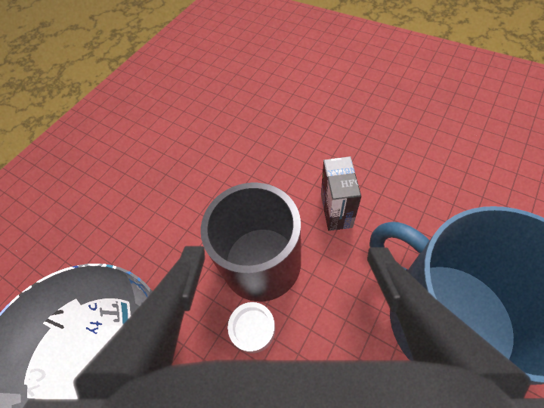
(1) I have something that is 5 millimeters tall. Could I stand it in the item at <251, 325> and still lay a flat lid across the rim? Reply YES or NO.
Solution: YES
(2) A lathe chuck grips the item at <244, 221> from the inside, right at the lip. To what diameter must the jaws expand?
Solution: 57 millimeters
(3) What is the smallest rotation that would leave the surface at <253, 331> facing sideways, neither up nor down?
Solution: 90°
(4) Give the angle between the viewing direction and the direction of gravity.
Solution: 31°
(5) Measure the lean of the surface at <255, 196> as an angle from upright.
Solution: 0°
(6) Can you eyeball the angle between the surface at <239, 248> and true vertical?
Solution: 90°
